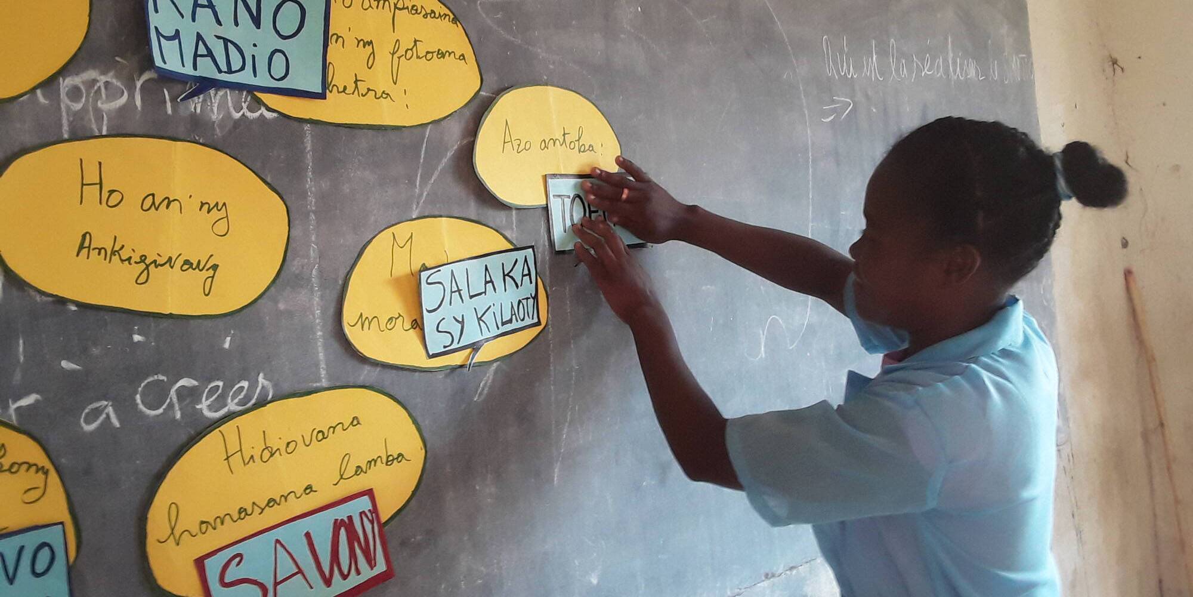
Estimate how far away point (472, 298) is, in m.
0.82
